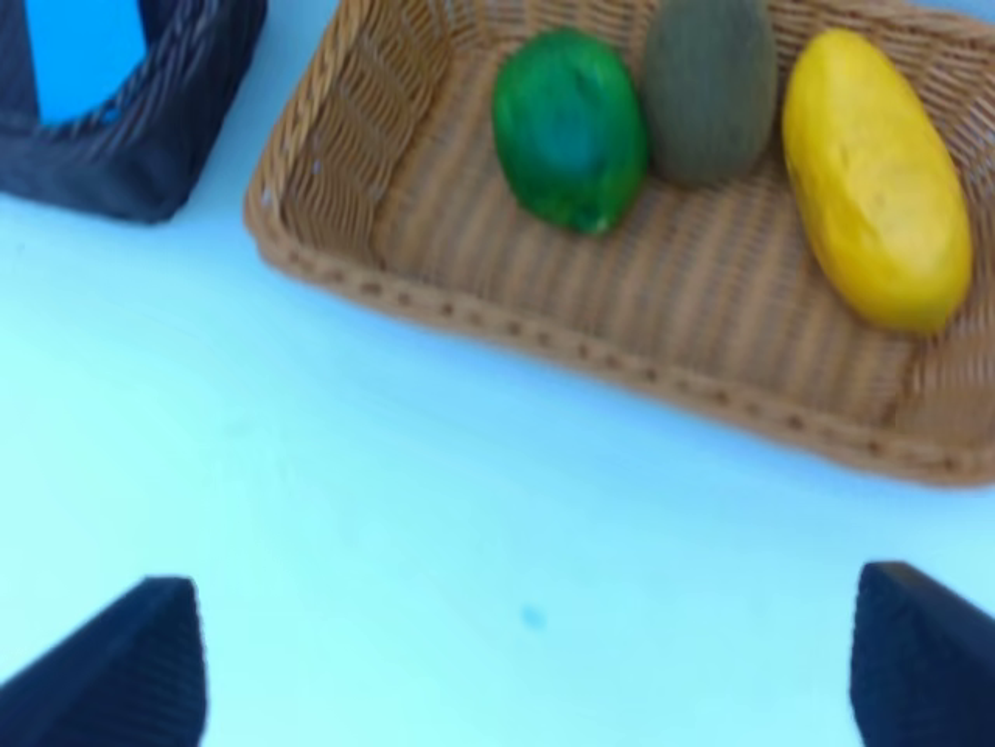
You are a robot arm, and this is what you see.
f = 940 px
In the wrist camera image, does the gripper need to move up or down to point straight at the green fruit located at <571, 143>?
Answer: up
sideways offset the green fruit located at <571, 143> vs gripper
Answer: 35 millimeters right
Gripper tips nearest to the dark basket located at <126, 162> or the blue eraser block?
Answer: the dark basket
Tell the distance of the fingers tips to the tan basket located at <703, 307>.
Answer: about 323 millimeters
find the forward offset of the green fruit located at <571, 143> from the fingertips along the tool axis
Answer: about 295 millimeters
